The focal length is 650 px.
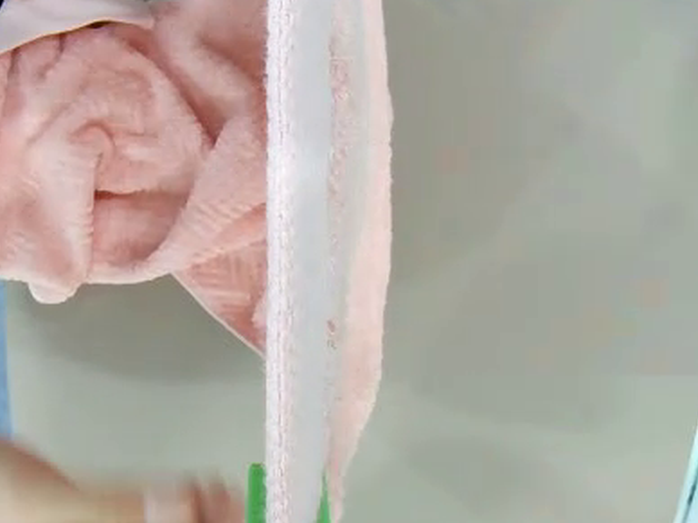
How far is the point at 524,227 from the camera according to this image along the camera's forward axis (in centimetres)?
47.2

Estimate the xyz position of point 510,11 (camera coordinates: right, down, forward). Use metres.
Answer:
(0.122, -0.188, 0.458)

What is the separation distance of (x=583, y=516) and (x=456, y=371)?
170mm

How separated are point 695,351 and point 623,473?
11.5 cm

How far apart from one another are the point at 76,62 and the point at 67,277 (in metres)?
0.164

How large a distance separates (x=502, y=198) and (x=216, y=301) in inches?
8.87

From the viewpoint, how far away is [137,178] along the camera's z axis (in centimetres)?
47.9

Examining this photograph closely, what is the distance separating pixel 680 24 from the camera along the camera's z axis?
44.6 cm

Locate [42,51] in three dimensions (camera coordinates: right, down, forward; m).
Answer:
(-0.221, -0.160, 0.428)

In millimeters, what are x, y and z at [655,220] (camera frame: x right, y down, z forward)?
(235, -36, 463)

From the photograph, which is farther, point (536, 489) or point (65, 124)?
point (536, 489)

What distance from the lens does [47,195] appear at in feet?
1.513

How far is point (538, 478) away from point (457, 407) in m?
0.092

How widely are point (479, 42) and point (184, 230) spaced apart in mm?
255

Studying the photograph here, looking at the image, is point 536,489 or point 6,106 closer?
point 6,106

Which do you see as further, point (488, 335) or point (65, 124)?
point (488, 335)

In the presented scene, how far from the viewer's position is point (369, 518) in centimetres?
50.3

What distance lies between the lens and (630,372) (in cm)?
47.5

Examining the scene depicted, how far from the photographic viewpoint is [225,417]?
50.4 cm

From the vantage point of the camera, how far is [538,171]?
0.468 meters

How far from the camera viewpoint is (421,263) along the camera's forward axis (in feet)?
1.580
